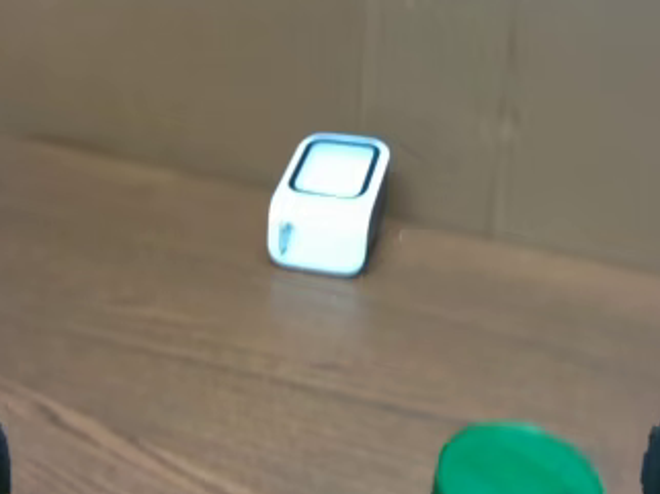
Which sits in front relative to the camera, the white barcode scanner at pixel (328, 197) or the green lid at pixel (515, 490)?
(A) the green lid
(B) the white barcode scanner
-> A
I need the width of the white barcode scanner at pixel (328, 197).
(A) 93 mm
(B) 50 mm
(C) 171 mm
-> A
